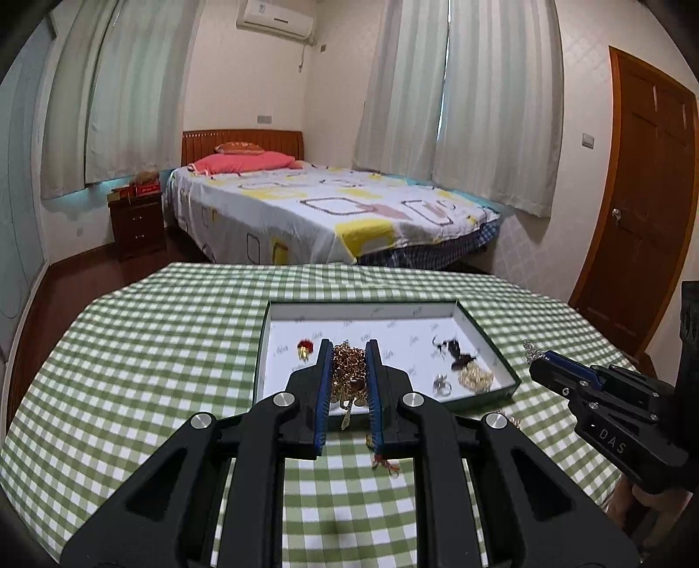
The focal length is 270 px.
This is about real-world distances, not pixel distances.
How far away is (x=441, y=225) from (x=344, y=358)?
3.535ft

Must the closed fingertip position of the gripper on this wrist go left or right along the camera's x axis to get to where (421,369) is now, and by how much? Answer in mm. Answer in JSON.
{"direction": "right", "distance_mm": 100}

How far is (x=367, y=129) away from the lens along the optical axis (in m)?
2.052

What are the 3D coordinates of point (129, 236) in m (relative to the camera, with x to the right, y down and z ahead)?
(-1.684, -0.351, 1.528)

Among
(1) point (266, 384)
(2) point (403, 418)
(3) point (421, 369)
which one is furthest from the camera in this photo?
(3) point (421, 369)

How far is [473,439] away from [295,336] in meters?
0.354

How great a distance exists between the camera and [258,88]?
212.2cm

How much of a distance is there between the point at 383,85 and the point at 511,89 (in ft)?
3.516

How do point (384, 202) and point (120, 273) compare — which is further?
point (120, 273)

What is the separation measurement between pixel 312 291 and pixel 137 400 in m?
0.362

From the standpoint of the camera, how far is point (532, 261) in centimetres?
154.3

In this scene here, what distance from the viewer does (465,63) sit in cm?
130.9

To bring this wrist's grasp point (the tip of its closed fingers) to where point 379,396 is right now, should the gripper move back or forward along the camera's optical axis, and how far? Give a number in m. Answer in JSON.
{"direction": "back", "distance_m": 0.053}

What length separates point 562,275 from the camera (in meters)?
1.400

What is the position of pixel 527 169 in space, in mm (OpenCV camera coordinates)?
(1128, -712, 1327)

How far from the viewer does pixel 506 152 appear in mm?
1381

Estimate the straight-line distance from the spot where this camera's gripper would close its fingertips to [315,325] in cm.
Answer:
29.7

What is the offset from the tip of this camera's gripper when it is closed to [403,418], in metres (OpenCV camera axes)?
(0.016, 0.005, -0.061)

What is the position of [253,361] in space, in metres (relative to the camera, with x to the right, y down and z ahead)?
(-0.131, 0.108, 0.338)

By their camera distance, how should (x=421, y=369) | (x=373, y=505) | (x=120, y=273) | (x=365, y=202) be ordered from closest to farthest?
(x=373, y=505)
(x=421, y=369)
(x=365, y=202)
(x=120, y=273)

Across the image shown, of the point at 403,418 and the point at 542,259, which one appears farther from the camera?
the point at 542,259

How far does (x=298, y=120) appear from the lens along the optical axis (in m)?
2.642

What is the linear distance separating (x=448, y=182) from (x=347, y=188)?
867 millimetres

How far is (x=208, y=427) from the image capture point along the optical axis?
57mm

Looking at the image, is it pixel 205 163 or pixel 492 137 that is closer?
pixel 492 137

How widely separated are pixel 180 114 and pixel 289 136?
128.5 centimetres

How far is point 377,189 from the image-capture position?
141.2cm
